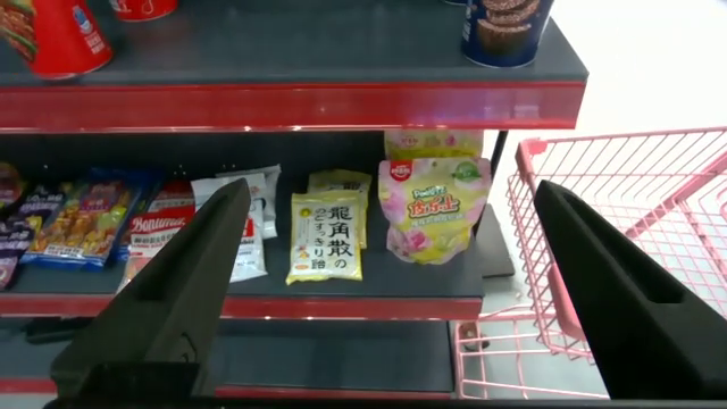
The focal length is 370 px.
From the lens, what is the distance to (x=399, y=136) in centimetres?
62.8

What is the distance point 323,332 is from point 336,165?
50.6cm

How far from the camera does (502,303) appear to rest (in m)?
1.22

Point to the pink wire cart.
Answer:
[636, 227]

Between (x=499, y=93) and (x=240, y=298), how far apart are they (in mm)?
537

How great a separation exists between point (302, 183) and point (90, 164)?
47.9 centimetres

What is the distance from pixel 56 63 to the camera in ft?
1.00

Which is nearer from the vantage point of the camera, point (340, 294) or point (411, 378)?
point (340, 294)

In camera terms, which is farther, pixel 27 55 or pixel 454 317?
pixel 454 317

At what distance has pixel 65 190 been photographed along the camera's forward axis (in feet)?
2.63

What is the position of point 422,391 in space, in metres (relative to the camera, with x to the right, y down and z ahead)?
(0.154, 0.469, 0.942)

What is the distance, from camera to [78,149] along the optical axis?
0.81 m

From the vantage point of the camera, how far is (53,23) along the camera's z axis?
28.8cm

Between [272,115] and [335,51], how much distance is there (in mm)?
81

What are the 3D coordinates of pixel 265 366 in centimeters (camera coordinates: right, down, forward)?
(-25.5, 42.6, 98.8)

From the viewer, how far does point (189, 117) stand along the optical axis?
12.60 inches

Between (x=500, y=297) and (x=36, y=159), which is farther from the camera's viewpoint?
(x=500, y=297)

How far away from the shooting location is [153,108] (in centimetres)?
31.8
